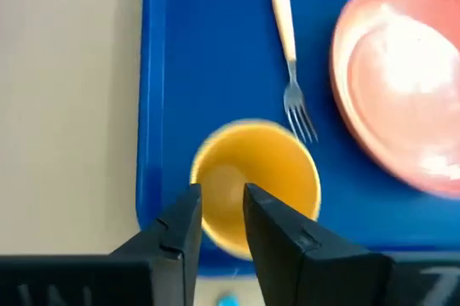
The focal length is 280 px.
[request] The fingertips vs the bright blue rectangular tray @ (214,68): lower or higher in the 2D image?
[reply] In the 2D image, the fingertips appear lower than the bright blue rectangular tray @ (214,68).
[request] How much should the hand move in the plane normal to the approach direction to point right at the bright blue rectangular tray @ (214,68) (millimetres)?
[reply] Right: 1 millimetre; up: 35 millimetres.
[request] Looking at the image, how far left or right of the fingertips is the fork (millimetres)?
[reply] Right: 96 millimetres.
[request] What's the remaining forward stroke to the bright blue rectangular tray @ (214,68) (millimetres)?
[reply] Approx. 219 millimetres.
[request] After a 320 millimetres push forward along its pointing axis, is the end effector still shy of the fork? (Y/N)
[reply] N.
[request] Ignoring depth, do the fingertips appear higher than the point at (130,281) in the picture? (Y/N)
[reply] Y.
